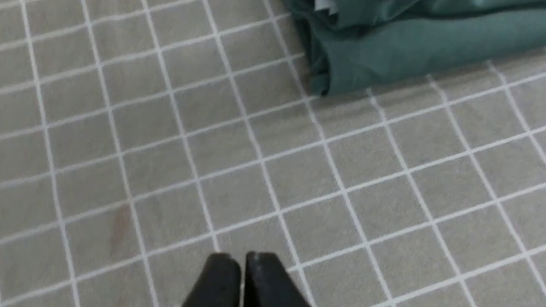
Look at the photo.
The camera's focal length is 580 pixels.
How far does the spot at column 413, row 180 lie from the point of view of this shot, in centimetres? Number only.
42.2
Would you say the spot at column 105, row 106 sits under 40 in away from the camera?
Yes.
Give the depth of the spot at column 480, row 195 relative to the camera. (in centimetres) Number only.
41.9
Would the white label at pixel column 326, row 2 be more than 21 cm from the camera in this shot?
Yes.
